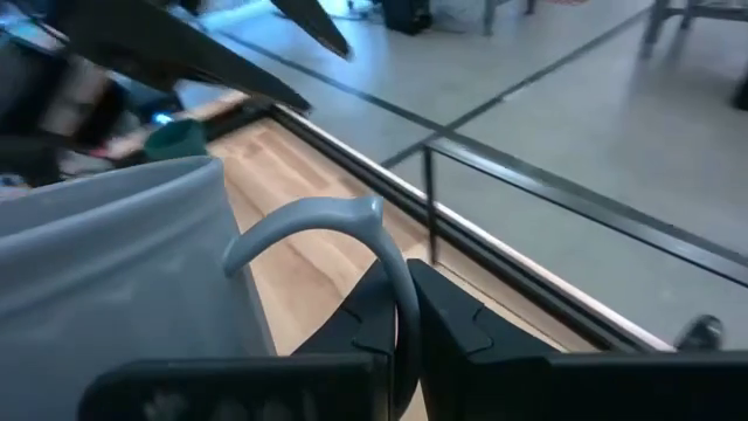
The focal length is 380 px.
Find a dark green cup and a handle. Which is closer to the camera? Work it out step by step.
Dark green cup: at (175, 140), depth ≈ 54.2 cm
Handle: at (352, 216), depth ≈ 7.6 cm
Depths: 7.6 < 54.2
Closer to the camera: handle
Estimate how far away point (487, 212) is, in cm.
165.3
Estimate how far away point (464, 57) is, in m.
2.868
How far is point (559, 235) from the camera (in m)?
1.502
